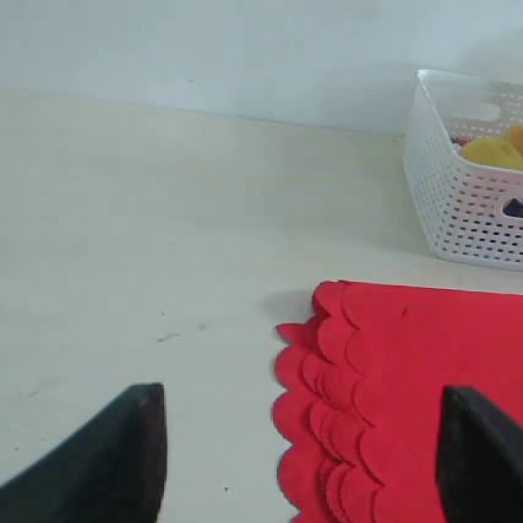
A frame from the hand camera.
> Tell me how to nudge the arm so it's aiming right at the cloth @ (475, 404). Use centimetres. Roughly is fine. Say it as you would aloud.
three centimetres to the right, then one centimetre up
